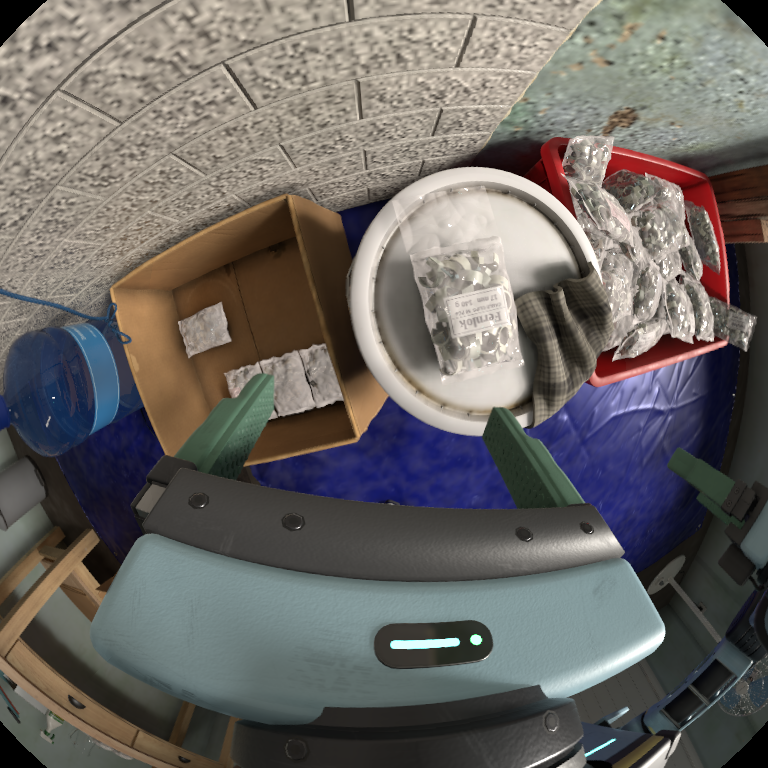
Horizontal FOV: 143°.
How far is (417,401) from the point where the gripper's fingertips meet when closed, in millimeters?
178

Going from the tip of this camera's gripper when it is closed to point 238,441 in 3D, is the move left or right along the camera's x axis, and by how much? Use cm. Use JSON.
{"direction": "left", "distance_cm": 5.3}

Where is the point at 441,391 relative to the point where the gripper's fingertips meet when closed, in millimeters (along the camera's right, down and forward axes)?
(63, -4, 185)

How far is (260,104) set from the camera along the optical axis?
0.186 meters

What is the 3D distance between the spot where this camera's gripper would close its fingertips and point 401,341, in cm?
18.0

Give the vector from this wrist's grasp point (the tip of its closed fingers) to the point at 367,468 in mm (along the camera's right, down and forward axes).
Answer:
(-42, 202, 609)

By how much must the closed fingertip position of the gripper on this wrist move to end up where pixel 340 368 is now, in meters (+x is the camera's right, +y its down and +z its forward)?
(-0.068, -0.037, 0.325)

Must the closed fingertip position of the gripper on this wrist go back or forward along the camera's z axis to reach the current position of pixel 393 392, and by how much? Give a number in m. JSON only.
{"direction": "forward", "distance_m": 0.171}

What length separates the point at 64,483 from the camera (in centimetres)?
80.3

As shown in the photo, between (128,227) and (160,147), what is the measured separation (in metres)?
0.181

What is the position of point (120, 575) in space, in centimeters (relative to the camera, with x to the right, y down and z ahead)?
(-4.4, 3.2, 3.1)

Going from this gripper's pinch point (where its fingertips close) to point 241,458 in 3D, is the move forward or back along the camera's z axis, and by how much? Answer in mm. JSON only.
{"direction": "back", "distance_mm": 47}

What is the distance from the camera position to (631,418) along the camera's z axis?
0.747 m

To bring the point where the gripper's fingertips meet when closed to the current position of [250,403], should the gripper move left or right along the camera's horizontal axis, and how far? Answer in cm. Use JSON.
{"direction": "left", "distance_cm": 5.4}

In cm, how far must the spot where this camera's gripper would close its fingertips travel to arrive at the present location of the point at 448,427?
20.0

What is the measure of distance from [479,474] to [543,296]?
0.585m

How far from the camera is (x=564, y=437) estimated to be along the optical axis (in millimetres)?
755

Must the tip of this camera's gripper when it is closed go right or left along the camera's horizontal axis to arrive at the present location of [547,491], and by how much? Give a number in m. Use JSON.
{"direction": "right", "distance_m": 0.058}

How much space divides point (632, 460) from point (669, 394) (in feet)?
0.870

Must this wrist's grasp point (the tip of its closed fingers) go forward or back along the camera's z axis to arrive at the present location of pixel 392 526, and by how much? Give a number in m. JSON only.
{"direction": "back", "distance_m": 0.094}
